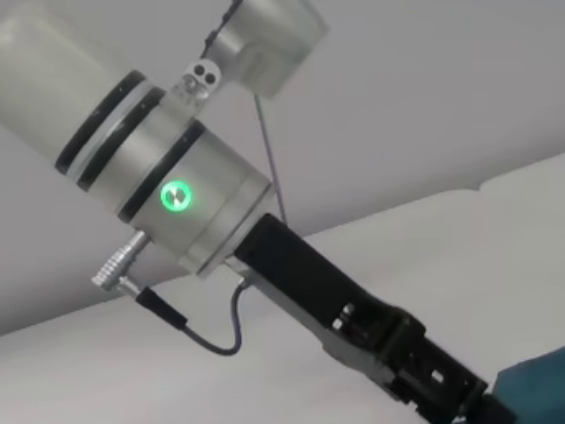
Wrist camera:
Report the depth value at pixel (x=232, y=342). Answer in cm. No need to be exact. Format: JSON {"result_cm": 68}
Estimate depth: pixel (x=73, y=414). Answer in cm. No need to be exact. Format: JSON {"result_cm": 64}
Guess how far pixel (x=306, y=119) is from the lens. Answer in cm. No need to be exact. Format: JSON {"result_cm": 81}
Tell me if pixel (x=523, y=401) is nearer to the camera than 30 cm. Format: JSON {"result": false}
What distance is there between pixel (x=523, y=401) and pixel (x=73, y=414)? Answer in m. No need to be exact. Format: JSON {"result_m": 0.29}
